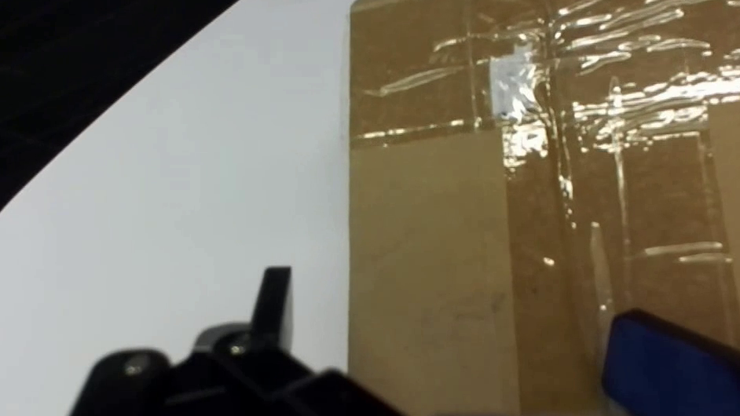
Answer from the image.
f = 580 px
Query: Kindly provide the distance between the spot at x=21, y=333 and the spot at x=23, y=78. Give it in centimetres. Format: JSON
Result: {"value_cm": 155.3}
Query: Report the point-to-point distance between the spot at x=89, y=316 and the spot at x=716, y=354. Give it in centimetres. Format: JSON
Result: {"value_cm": 25.3}
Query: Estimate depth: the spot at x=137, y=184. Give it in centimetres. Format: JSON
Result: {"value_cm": 28.2}
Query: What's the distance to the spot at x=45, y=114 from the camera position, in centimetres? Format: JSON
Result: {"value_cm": 147.8}
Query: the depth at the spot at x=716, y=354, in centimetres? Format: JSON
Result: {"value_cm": 12.1}
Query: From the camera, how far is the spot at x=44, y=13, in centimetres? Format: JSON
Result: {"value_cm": 160.5}
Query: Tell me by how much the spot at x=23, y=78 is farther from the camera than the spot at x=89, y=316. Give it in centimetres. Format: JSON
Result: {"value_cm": 128.4}
